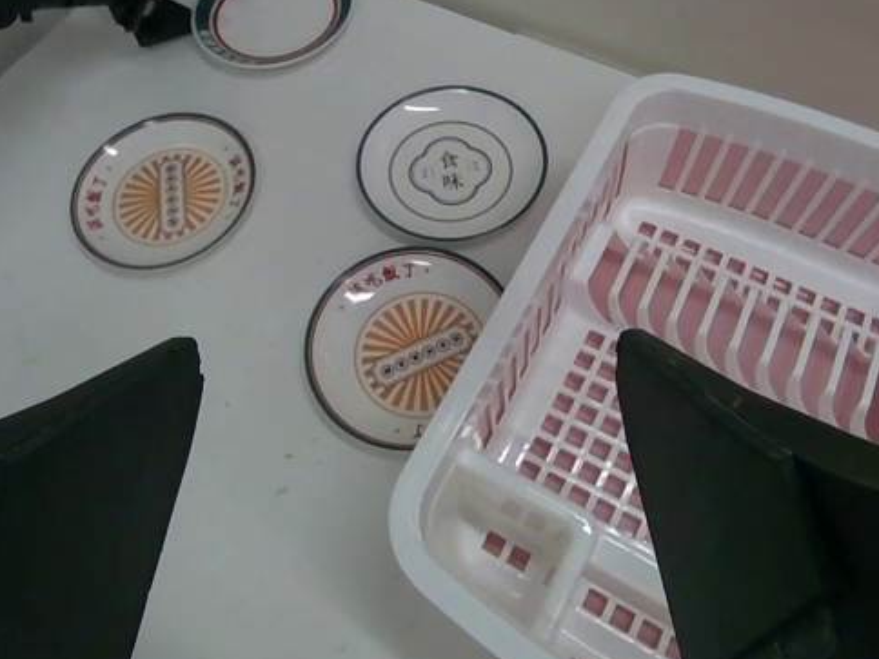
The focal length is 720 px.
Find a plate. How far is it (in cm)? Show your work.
Pixel: (395, 331)
Edge pixels: (339, 423), (437, 250)
Apparent span = √((437 − 339)² + (423 − 250)²) = 199 px
Physical span ≈ 16.9 cm
Depth = focal length × physical span / apparent span = 720 × 16.9 / 199 = 61.1 cm
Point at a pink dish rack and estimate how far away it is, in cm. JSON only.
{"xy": [821, 258], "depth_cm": 59.3}
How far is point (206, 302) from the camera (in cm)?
63.3
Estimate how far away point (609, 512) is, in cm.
51.7
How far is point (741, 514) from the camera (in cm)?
8.8
